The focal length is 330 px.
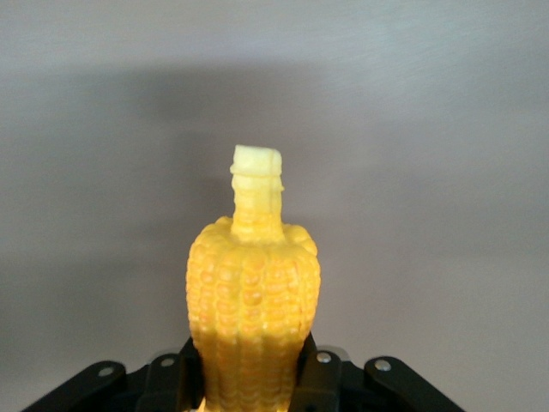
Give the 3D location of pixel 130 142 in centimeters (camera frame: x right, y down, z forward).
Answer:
(-9.7, -4.3, 21.9)

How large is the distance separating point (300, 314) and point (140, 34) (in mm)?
182

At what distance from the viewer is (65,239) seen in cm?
24.9

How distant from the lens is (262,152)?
0.403 feet

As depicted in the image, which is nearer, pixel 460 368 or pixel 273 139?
pixel 273 139

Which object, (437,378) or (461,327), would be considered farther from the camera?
(437,378)

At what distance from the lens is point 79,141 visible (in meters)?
0.220

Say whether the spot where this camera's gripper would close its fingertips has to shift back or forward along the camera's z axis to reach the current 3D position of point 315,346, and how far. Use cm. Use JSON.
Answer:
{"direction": "back", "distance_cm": 3.6}

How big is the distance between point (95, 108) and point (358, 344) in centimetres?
26.5

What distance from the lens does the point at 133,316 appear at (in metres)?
0.276

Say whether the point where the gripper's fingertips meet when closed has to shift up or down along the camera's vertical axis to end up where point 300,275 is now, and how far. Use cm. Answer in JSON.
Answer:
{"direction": "up", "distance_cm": 3.6}

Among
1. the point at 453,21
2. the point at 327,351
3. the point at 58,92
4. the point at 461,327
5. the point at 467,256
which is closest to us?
the point at 327,351

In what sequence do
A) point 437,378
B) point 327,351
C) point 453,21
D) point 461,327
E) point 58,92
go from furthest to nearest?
point 437,378 → point 461,327 → point 58,92 → point 453,21 → point 327,351

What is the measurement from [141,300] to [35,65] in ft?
0.592

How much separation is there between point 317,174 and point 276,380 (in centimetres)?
13.5

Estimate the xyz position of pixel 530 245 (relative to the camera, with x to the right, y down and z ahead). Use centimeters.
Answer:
(18.2, 2.7, 23.6)

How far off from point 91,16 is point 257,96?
106 millimetres

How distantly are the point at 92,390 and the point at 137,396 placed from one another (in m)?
0.013

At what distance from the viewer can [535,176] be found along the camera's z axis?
0.217 meters

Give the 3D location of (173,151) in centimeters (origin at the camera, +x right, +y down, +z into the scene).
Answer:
(-6.8, -3.7, 22.0)

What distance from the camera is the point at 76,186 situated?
232 millimetres

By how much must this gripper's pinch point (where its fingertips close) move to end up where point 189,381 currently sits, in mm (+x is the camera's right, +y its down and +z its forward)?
(-20, 1, -48)

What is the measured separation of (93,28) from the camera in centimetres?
19.3

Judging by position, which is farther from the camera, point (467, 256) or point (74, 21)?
point (467, 256)

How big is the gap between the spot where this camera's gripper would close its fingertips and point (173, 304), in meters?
0.129

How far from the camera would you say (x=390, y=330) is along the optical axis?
0.269 meters

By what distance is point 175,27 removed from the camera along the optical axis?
192 millimetres
